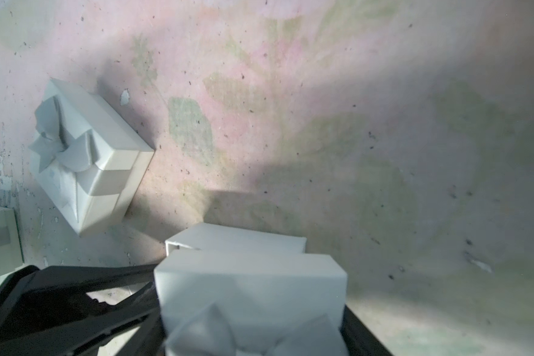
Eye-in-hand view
(1) gripper to the white bow-topped box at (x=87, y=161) move?? left right up down fwd back
Solution: left by 95 mm, then up by 46 mm, then forward by 50 mm
